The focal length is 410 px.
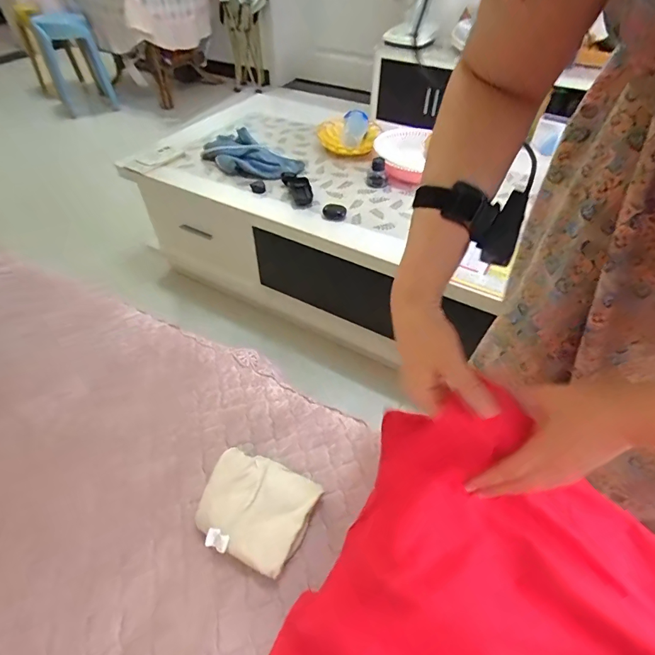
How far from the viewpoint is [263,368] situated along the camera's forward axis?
76.3 cm

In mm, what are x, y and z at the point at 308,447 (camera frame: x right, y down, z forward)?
(-29, 182, 618)

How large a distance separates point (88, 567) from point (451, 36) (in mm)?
2485

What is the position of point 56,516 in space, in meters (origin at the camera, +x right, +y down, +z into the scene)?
(-0.358, 0.250, 0.540)

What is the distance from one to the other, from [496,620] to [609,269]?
38.8cm

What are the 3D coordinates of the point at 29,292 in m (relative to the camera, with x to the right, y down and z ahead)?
(-0.649, -0.076, 0.889)

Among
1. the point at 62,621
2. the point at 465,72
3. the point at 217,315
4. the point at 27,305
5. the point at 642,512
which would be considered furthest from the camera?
the point at 217,315

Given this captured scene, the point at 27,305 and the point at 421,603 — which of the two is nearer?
the point at 421,603

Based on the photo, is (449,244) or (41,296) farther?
(41,296)

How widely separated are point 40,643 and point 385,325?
0.888 meters

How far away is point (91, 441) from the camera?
0.628m

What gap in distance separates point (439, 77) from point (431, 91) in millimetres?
69

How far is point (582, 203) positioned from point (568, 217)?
24mm

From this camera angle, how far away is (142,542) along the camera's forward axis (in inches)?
20.72

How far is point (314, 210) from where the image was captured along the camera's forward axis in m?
1.050

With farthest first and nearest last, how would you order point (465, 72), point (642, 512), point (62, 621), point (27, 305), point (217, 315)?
point (217, 315), point (27, 305), point (642, 512), point (62, 621), point (465, 72)

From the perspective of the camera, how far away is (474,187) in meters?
0.391

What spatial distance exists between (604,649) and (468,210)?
48.2 cm

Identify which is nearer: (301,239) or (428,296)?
(428,296)

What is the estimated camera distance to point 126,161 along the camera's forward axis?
1.278 metres

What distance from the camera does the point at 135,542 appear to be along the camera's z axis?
1.729ft

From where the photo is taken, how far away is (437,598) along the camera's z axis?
0.409m

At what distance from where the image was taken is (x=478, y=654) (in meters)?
0.398
